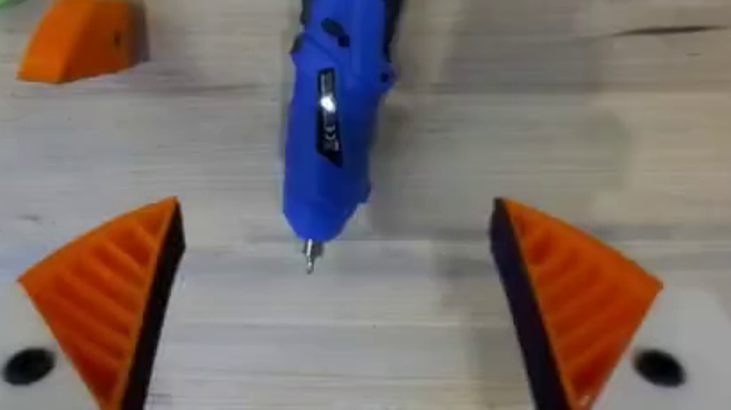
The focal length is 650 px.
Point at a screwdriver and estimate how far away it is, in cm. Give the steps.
Location: (337, 61)
Edges: (293, 69), (392, 77)
Apparent size = sqrt((392 - 293)^2 + (77 - 69)^2) = 99 px
Real size: about 5.2 cm
Distance from the camera = focal length * real size / apparent size = 650 * 5.2 / 99 = 34.1 cm
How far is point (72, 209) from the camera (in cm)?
40.6
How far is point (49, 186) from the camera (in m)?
0.403
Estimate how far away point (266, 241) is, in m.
0.404
